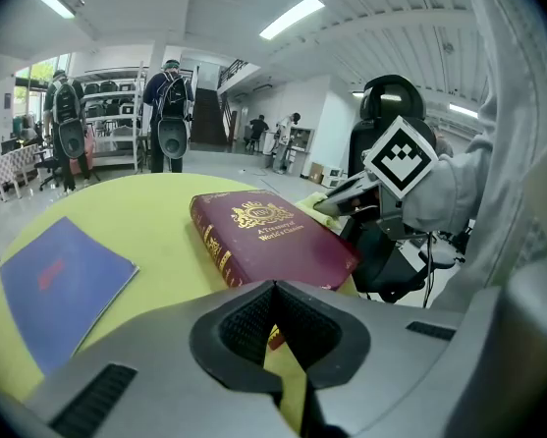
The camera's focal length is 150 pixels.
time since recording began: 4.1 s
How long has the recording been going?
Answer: It has been going for 4.1 seconds.
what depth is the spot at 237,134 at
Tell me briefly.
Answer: Roughly 5.41 m.
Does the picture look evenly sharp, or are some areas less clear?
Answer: The nearby objects are fairly clear, while the far background looks softer and less detailed.
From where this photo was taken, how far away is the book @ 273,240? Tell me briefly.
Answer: Its depth is about 0.18 m.
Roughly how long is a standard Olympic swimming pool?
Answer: 50 metres
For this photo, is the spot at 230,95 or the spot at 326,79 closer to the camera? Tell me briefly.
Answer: The spot at 326,79, I think.
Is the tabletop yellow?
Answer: Yes, it's yellow.
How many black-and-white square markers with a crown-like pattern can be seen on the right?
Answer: There is one marker with that crown-like pattern.
